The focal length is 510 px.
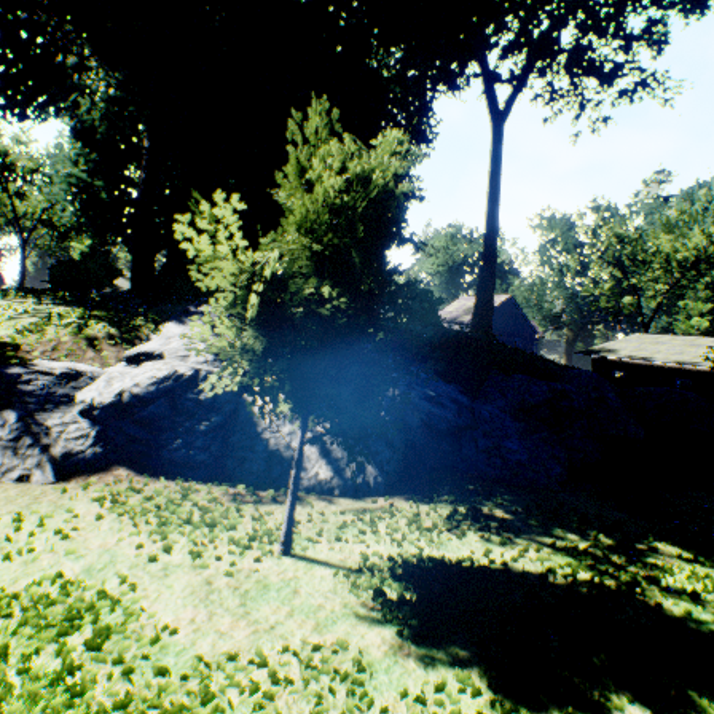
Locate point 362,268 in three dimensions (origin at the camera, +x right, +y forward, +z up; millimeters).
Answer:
(85, 5805, 1018)

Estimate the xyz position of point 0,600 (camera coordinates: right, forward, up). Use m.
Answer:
(-2.95, 4.61, -2.02)

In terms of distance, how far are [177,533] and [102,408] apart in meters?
3.18

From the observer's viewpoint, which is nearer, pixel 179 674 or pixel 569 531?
pixel 179 674

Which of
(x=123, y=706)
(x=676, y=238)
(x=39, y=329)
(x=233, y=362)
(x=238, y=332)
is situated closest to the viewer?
(x=123, y=706)

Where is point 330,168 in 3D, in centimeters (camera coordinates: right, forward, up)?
(-27, 568, 212)

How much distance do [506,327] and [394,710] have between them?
63.2m

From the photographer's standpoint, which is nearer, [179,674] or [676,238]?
[179,674]

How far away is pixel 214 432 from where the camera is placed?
855 centimetres

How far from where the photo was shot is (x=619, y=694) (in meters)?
4.08

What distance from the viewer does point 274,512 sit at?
740cm

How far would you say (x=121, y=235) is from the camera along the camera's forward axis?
36.4 meters

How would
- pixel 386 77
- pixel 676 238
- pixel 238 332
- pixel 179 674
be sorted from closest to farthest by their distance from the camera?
pixel 179 674 < pixel 238 332 < pixel 386 77 < pixel 676 238

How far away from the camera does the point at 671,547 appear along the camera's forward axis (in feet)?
25.1

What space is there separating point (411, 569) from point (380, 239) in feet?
12.4

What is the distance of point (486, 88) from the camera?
1876 centimetres

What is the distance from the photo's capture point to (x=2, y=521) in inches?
245

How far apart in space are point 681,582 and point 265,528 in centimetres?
538

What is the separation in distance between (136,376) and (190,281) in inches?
543

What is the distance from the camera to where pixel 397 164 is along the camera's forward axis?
4712 millimetres

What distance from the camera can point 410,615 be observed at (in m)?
4.90

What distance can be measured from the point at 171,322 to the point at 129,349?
94 cm

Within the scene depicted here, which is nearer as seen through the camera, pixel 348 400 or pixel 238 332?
pixel 238 332
